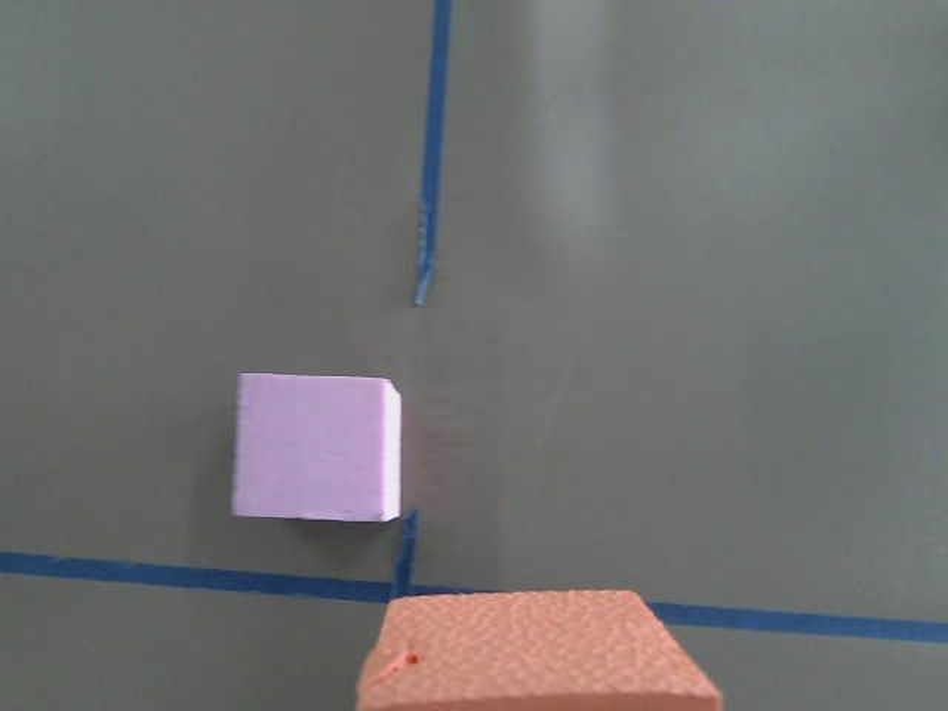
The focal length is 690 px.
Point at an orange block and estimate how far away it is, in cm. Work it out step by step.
Position in the image: (597, 674)
Opposite edges: (374, 651), (682, 651)
Span in the image = 682 − 374 = 308 px
True span ≈ 7.3 cm
Distance from the camera = focal length × true span / span in the image = 690 × 7.3 / 308 = 16.4 cm
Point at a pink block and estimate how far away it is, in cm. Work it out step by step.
Position in the image: (317, 437)
Opposite edges: (315, 519), (321, 377)
Span in the image = √((321 − 315)² + (519 − 377)²) = 142 px
True span ≈ 5.9 cm
Distance from the camera = focal length × true span / span in the image = 690 × 5.9 / 142 = 28.7 cm
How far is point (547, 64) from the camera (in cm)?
38.9
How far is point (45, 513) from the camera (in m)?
0.34
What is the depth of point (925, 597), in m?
0.34
